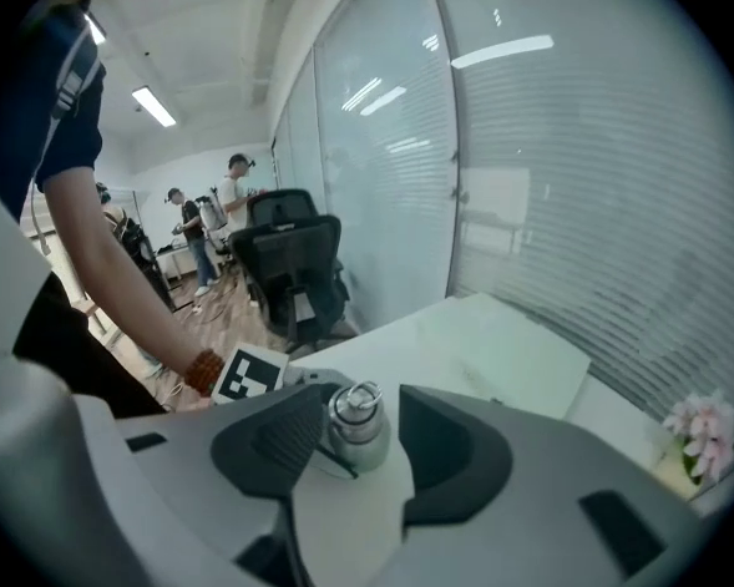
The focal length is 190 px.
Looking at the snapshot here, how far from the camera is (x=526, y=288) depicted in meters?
0.390

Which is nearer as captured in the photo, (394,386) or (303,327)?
(394,386)

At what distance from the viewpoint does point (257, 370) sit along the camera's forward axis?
171 millimetres

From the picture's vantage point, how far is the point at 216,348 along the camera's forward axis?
1411mm

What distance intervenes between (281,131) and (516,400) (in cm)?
336.8

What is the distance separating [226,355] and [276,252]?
1199 mm

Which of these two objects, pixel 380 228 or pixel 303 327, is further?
pixel 303 327

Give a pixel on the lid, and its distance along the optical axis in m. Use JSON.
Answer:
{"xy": [355, 425], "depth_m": 0.158}

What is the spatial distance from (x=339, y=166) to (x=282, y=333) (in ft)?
3.422

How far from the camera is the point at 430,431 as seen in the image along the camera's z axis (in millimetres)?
67

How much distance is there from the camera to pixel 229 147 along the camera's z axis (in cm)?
255.1

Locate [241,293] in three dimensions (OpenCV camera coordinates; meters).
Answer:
(-1.740, -0.001, 2.300)

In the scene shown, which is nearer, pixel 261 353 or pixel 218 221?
pixel 261 353

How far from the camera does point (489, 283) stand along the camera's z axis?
0.484 metres

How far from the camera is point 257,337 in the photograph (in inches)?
60.84

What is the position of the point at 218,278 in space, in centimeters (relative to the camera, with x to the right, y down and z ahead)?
(-268.4, -27.4, 286.0)

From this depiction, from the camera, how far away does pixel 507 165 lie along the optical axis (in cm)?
33.1

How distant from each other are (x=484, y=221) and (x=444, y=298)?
0.297m
